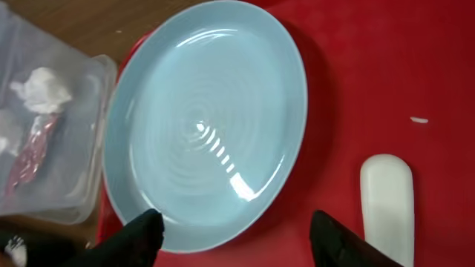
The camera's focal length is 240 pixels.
Tell me whether the spoon located at (387, 196) is left or right of the end effector. Return JSON.

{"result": "right"}

How far do I shift left or right to line up with the tissue located at (41, 84)? Give it in inches. Round it. Return JSON. Positive means right.

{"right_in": -9}

